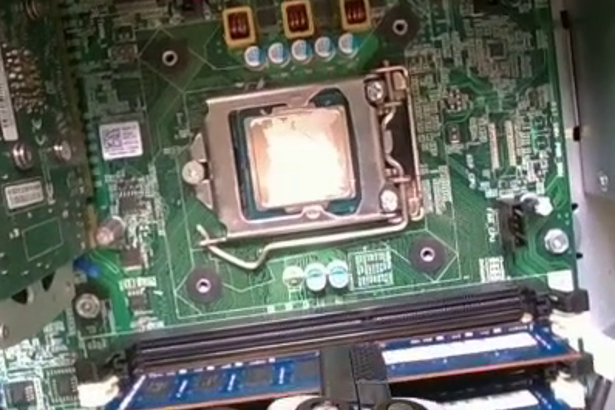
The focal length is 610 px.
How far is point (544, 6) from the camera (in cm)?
19.7
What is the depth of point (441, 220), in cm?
20.2
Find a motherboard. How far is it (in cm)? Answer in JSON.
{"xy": [232, 59], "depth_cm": 19.6}
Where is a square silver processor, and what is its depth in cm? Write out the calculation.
Location: (302, 163)
Endpoints: (251, 164), (350, 152)
Apparent span = √((350 − 251)² + (164 − 152)²) = 100 px
Real span ≈ 3.2 cm
Depth = focal length × real span / apparent span = 610 × 3.2 / 100 = 19.5 cm
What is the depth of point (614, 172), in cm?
19.0
